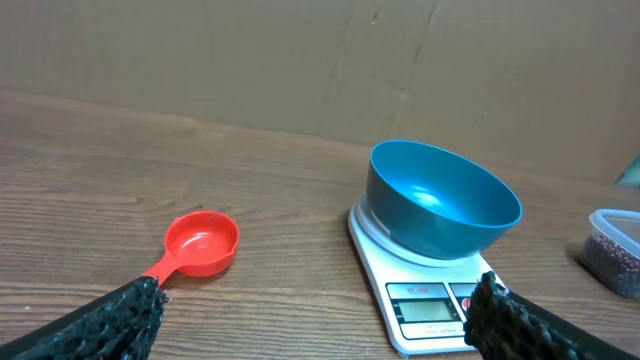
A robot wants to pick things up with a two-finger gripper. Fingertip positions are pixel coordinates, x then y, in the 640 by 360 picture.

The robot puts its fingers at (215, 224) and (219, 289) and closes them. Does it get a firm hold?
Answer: Yes

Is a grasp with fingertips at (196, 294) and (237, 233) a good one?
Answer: Yes

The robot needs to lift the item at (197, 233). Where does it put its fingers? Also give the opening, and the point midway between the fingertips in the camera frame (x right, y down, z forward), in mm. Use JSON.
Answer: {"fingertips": [[149, 262], [248, 261]], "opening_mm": 85, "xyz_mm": [-111, 74, 298]}

